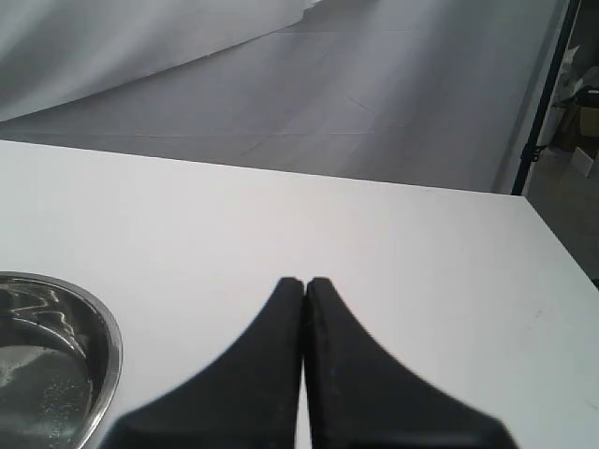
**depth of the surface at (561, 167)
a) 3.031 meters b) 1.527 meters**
a)

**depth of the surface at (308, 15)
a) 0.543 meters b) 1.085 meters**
b)

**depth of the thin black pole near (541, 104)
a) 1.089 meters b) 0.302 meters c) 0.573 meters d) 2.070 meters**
a)

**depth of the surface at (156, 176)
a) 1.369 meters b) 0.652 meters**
b)

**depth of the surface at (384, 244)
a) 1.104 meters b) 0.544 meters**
b)

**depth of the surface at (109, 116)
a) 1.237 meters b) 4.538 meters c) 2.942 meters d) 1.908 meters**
a)

